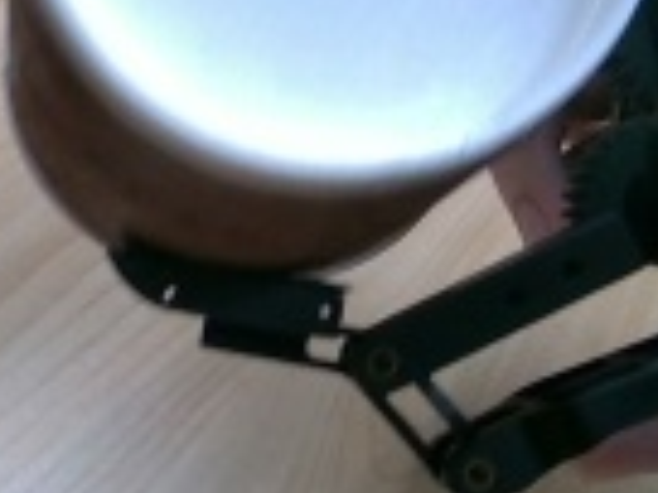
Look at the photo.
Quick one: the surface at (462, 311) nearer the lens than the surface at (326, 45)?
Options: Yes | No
No
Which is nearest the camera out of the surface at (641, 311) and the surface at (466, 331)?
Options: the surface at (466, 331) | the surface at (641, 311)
the surface at (466, 331)
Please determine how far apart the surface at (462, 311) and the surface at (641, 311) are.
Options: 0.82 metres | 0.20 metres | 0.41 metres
0.20 metres
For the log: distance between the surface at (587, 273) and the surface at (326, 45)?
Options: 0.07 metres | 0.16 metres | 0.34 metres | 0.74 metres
0.07 metres
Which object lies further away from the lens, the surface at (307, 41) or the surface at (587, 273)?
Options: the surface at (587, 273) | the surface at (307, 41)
the surface at (587, 273)
